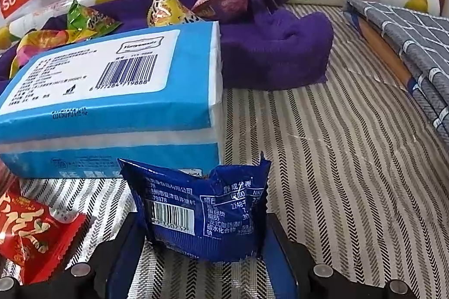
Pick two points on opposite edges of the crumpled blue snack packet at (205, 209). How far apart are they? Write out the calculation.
True size ≈ 5.4 cm
Opposite edges: (138, 211), (265, 208)
Apparent size = √((265 - 138)² + (211 - 208)²) = 127 px
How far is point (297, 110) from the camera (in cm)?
18.1
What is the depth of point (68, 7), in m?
0.342
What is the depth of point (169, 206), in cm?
10.3
